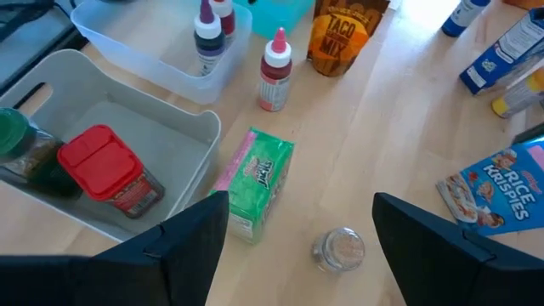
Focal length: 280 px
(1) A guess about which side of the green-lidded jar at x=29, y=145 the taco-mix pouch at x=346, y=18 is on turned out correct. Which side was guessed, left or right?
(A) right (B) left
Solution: A
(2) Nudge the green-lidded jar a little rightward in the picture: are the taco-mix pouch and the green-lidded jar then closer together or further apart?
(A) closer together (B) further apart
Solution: A
